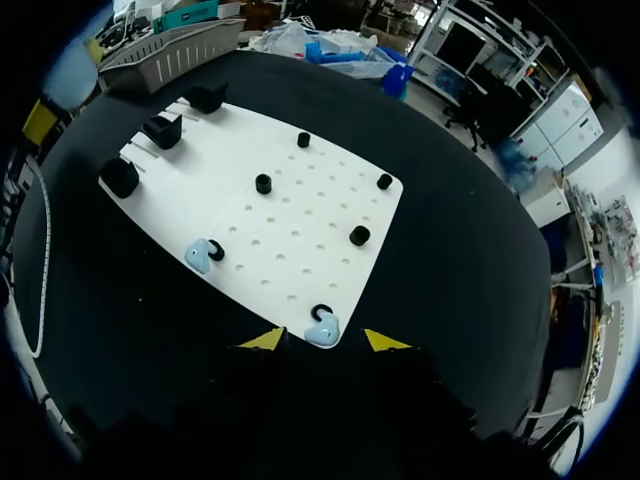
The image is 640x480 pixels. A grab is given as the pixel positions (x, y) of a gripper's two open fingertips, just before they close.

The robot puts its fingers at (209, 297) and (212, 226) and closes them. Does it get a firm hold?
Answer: Yes

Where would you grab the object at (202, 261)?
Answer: [[203, 295], [219, 227]]

